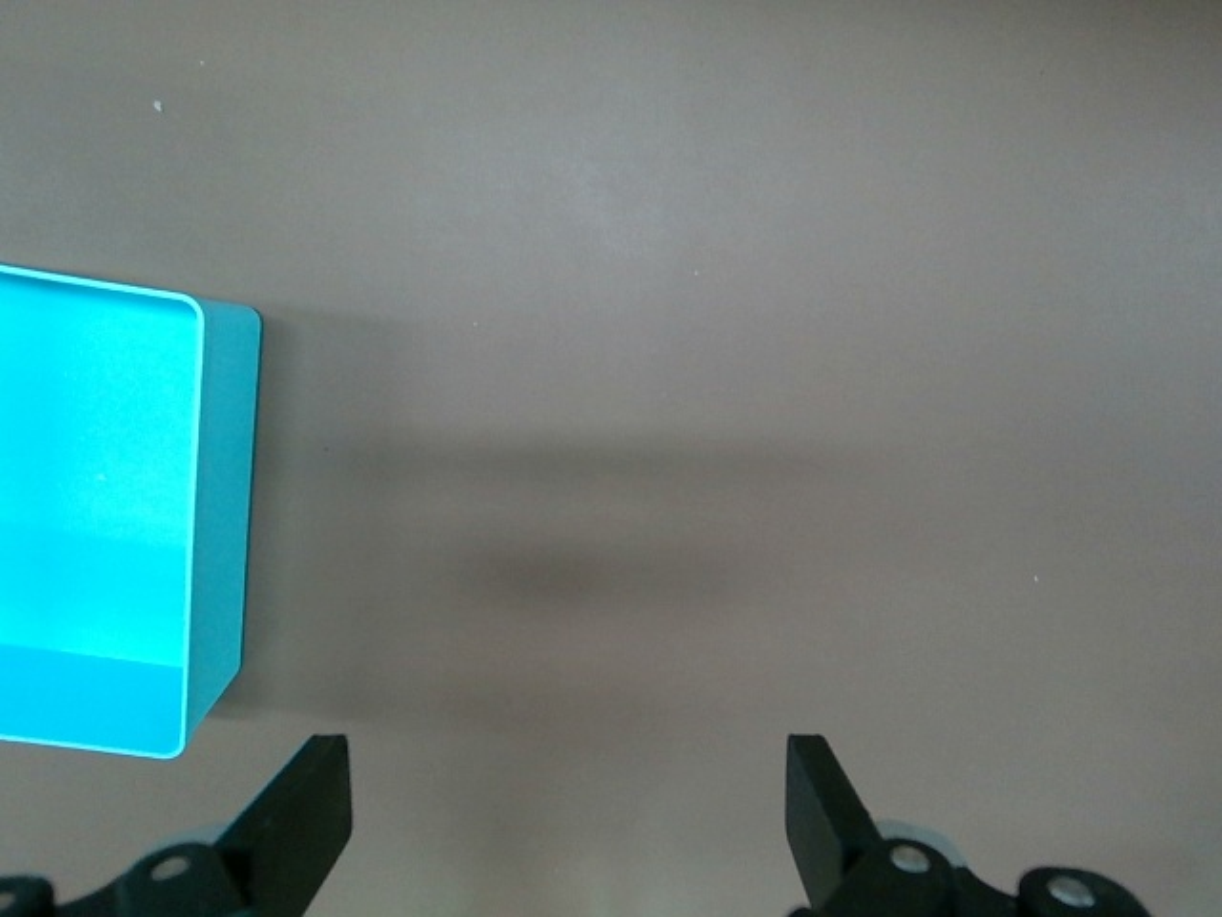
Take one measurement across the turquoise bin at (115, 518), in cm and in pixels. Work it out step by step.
Actual span ≈ 33.4 cm
Edges: (105, 752), (132, 286)
Span in the image = √((132 − 105)² + (752 − 286)²) = 467 px
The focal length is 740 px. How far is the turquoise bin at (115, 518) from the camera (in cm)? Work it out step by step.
Distance from the camera = focal length × actual span / span in the image = 740 × 33.4 / 467 = 52.9 cm
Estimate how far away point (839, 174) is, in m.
0.530
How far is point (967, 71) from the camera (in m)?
0.516
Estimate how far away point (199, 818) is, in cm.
64.1
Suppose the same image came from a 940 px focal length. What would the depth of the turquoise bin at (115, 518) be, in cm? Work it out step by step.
Distance from the camera = focal length × actual span / span in the image = 940 × 33.4 / 467 = 67.2 cm
